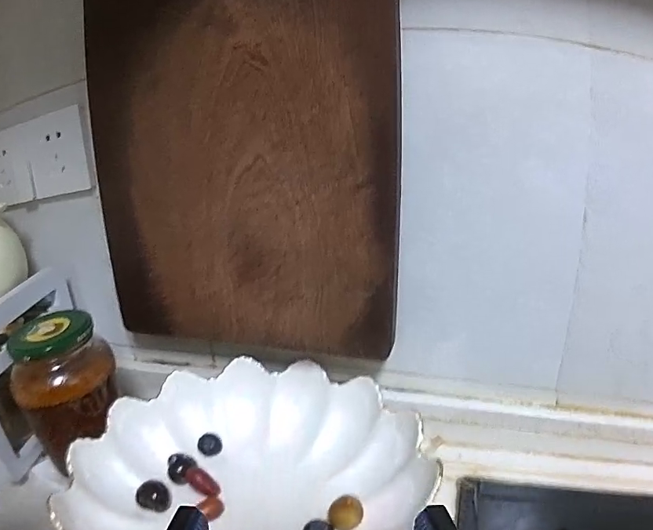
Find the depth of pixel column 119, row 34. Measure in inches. 14.0 in
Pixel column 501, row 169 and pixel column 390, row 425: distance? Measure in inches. 8.7 in
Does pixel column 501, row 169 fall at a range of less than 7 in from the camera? no
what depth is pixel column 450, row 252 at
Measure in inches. 15.0 in
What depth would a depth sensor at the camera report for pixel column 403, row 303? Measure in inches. 16.0 in
